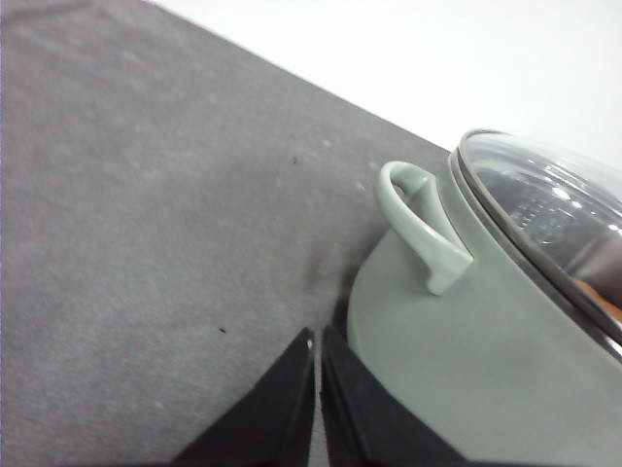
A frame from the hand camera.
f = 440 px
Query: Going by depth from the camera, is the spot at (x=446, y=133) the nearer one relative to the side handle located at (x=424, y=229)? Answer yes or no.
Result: no
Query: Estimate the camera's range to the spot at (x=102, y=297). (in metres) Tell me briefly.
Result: The distance from the camera to the spot at (x=102, y=297) is 0.244 metres.
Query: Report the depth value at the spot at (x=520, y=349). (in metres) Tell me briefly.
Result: Relative to the camera, the spot at (x=520, y=349) sits at a depth of 0.170 metres.
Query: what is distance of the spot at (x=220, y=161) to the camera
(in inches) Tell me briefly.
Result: Relative to the camera, the spot at (x=220, y=161) sits at a depth of 15.9 inches.
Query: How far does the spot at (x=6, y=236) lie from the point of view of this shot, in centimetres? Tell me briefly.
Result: The camera sees the spot at (x=6, y=236) at a depth of 24.6 centimetres.
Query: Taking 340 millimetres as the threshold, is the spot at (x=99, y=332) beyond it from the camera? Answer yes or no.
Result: no
